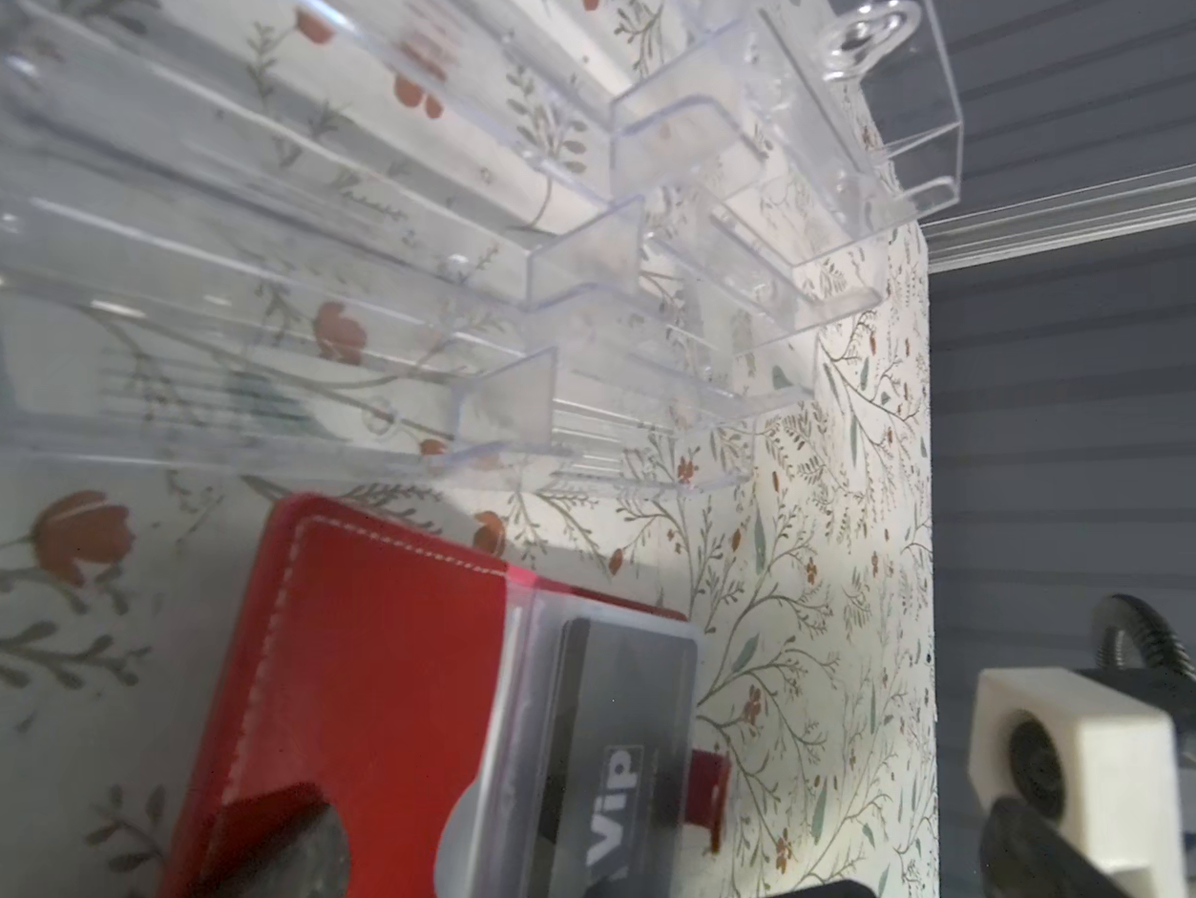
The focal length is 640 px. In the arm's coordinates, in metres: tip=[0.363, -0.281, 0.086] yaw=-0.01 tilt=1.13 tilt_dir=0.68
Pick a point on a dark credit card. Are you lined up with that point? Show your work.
Dark credit card: pixel (611, 809)
Going straight down, the gripper lands at: (454, 783)
Offset right in the picture: about 0.045 m
Offset up in the picture: about -0.017 m
Picture right, in the arm's axes = (cos(yaw), sin(yaw)) = (cos(-0.01), sin(-0.01)) = (1.000, -0.010)
Picture up, in the arm's axes = (-sin(yaw), cos(yaw)) = (0.010, 1.000)
Move = offset right * picture right + offset up * picture up = 0.045 * (1.000, -0.010) + (-0.017) * (0.010, 1.000) = (0.045, -0.017) m
Goal = tip + move = (0.363, -0.281) + (0.045, -0.017) = (0.408, -0.298) m
Length of the move = sqrt(0.045^2 + (-0.017)^2) = 0.048 m
Lined up (within 0.02 m)? 0.048 >= 0.02, so no
